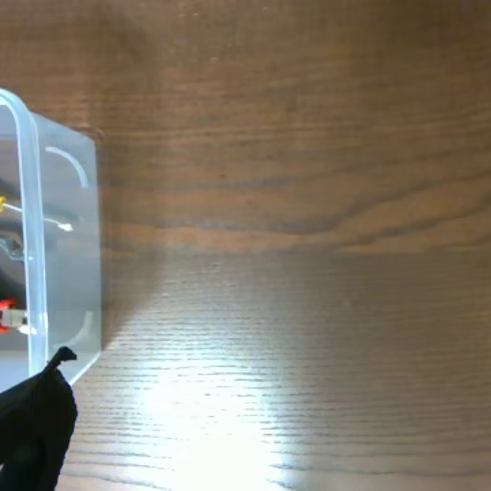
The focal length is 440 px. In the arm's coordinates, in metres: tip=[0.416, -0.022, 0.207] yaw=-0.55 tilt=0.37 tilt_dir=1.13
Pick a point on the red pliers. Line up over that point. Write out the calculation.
Red pliers: pixel (7, 319)
Going straight down, the gripper lands at: (295, 274)
Offset right in the picture ≈ -0.206 m
Offset up in the picture ≈ -0.035 m
Picture right, in the arm's axes = (cos(yaw), sin(yaw)) = (cos(-0.55), sin(-0.55)) = (0.853, -0.523)
Picture up, in the arm's axes = (-sin(yaw), cos(yaw)) = (0.523, 0.853)
Move = offset right × picture right + offset up × picture up = -0.206 × (0.853, -0.523) + (-0.035) × (0.523, 0.853) = (-0.194, 0.078) m
Goal = tip + move = (0.416, -0.022) + (-0.194, 0.078) = (0.222, 0.056) m
Distance to move = √((-0.194)² + 0.078²) = 0.209 m
Already lined up (within 0.02 m)? 0.209 ≥ 0.02, so no
